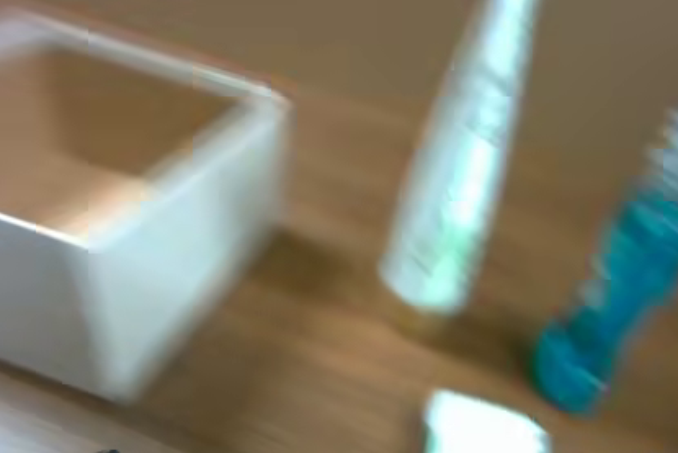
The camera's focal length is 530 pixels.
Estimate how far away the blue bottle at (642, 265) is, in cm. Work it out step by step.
True span ≈ 4.1 cm
Endpoints: (604, 242), (675, 285)
Apparent span = √((675 - 604)² + (285 - 242)²) = 83 px
Depth = focal length · true span / apparent span = 530 · 4.1 / 83 = 26.2 cm
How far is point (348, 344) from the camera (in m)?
0.322
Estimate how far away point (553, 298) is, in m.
0.399
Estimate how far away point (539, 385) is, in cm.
32.8
